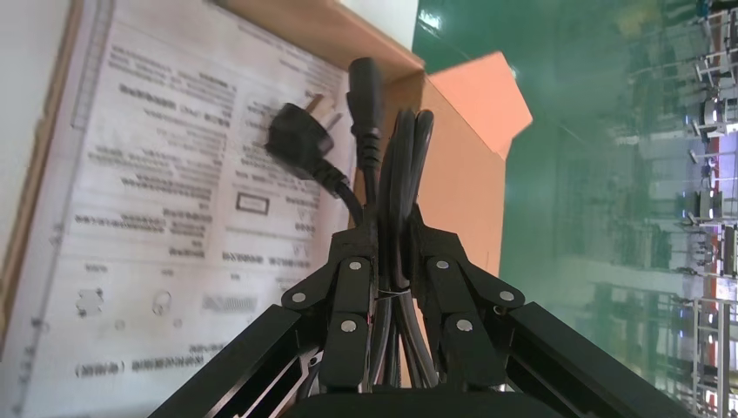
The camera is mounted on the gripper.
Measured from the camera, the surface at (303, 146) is 20.1 centimetres away.
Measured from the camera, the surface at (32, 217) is 14.3 centimetres away.
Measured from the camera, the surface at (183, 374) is 17.8 centimetres away.
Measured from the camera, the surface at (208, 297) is 18.5 centimetres away.
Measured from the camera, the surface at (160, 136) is 17.3 centimetres away.
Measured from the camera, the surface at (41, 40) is 15.0 centimetres away.
